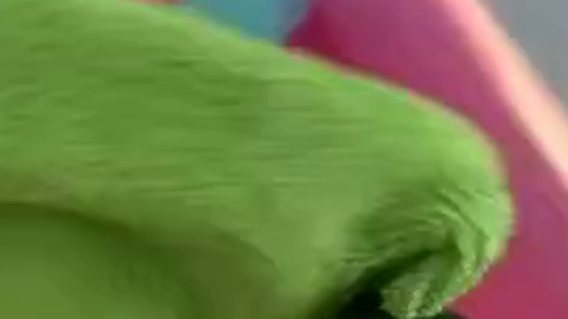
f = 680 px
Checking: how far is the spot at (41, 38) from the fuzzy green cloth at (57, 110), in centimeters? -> Around 1.0 centimeters.
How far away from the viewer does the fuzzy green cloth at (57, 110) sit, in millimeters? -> Around 97 millimeters.
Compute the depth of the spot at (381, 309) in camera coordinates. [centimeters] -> Around 9.9 centimeters.
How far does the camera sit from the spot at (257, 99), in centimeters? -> Around 9.7 centimeters.
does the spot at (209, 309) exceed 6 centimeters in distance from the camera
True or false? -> True.
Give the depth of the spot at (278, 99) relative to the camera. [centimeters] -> Around 9.7 centimeters.
